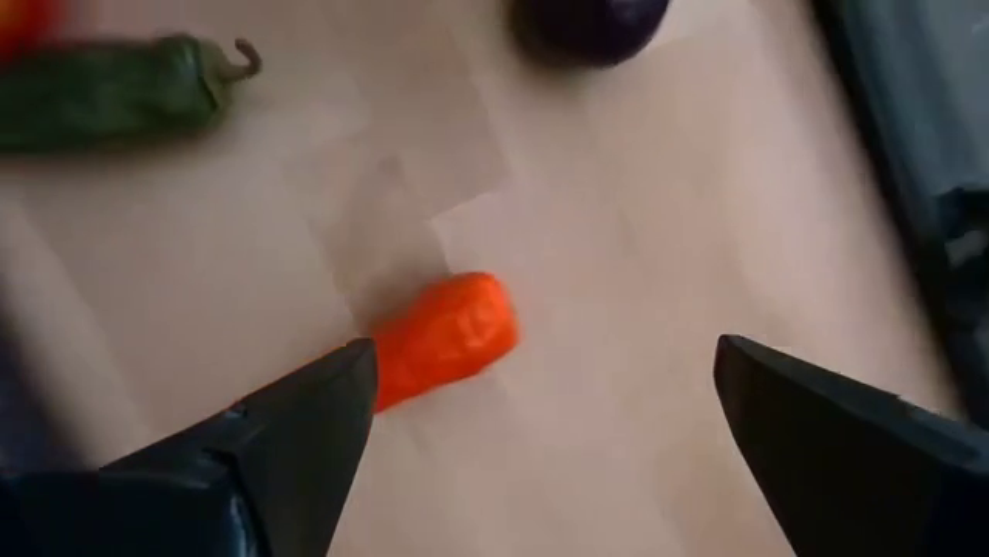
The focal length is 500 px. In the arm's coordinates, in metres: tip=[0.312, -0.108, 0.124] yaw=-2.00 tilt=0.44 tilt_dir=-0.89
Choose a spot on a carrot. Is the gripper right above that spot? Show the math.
Carrot: at (441, 336)
Spot straight below the gripper: (475, 332)
Gap right in the picture ≈ -0.014 m
Gap up in the picture ≈ -0.001 m
Picture right, in the arm's axes = (cos(yaw), sin(yaw)) = (cos(-2.00), sin(-2.00)) = (-0.416, -0.909)
Picture up, in the arm's axes = (-sin(yaw), cos(yaw)) = (0.909, -0.416)
Move = gap right · picture right + gap up · picture up = -0.014 · (-0.416, -0.909) + (-0.001) · (0.909, -0.416) = (0.005, 0.013) m
Target = tip + move = (0.312, -0.108) + (0.005, 0.013) = (0.317, -0.095) m
Length of the move = √(0.005² + 0.013²) = 0.014 m
Lined up (within 0.02 m)? 0.014 < 0.02, so yes
